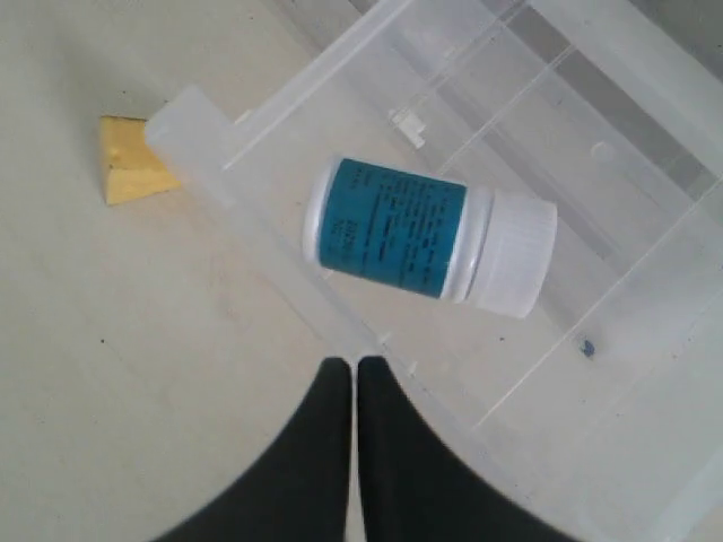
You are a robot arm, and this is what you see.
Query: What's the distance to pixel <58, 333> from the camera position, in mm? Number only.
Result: 324
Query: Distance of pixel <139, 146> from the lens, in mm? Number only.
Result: 324
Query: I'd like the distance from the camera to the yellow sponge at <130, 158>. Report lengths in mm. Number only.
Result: 317
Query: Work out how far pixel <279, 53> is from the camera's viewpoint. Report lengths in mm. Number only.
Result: 392
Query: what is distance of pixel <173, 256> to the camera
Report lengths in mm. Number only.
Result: 342
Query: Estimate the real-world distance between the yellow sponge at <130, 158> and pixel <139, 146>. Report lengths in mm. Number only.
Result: 11
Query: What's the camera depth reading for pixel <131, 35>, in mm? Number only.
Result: 391
